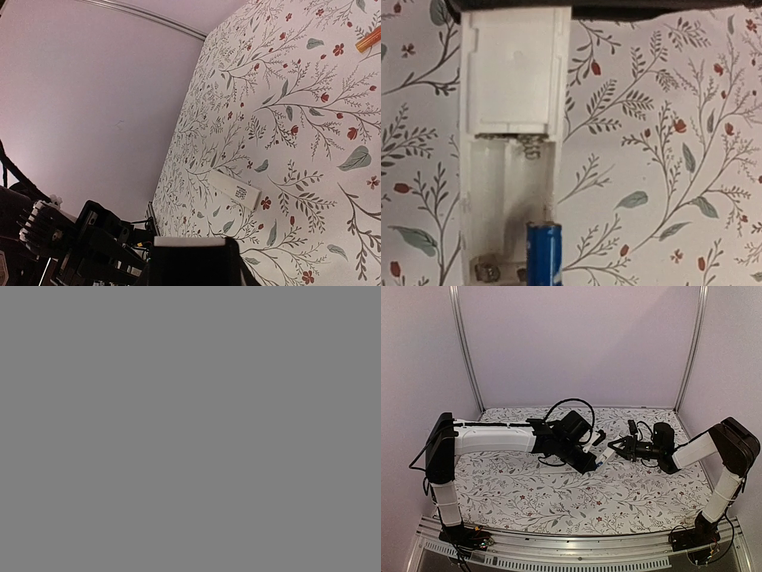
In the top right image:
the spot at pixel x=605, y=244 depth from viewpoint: 0.218 m.
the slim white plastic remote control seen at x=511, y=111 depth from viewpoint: 0.088 m.
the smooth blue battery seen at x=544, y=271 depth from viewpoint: 0.090 m.
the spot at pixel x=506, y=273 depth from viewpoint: 0.100 m.
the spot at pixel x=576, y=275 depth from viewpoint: 0.207 m.
